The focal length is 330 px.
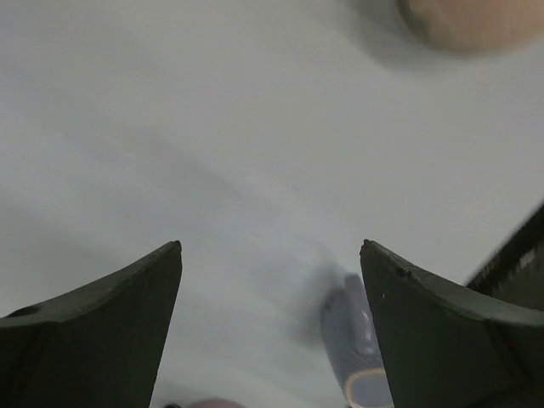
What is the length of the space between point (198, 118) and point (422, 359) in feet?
0.78

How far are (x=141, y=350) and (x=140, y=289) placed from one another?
2.0cm

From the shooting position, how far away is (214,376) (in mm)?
369

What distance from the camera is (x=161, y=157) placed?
284mm

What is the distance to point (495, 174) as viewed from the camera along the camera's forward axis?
276 mm

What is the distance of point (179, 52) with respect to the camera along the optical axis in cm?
25.4

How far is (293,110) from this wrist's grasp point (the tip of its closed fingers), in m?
0.15

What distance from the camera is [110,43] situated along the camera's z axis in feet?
0.83

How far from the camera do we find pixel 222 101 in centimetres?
26.5

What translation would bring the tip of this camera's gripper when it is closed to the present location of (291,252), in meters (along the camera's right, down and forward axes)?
(0.017, 0.025, 0.160)

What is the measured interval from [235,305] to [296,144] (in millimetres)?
172

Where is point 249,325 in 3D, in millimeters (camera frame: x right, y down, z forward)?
(-26, 122, 341)

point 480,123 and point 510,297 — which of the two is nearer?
point 480,123

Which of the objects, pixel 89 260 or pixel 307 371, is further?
pixel 307 371

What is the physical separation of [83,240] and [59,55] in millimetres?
163

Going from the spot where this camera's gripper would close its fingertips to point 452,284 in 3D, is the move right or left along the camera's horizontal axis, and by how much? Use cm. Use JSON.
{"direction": "right", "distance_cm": 5.1}

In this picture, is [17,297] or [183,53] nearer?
[183,53]

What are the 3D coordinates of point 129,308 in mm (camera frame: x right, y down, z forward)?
(-42, 29, 95)

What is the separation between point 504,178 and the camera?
0.907 feet

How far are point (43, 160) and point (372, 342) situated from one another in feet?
1.04

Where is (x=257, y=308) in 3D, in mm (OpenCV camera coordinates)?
(-18, 102, 334)

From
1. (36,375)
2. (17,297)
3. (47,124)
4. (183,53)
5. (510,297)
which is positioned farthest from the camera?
(17,297)

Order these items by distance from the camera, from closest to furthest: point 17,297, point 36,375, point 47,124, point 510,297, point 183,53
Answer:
point 36,375, point 183,53, point 47,124, point 510,297, point 17,297

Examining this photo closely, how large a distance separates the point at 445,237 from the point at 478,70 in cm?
13.9

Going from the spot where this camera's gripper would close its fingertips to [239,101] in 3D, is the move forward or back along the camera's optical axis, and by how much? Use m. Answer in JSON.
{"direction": "forward", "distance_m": 0.115}

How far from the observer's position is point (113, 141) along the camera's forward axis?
0.28 metres

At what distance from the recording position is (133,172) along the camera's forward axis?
290mm
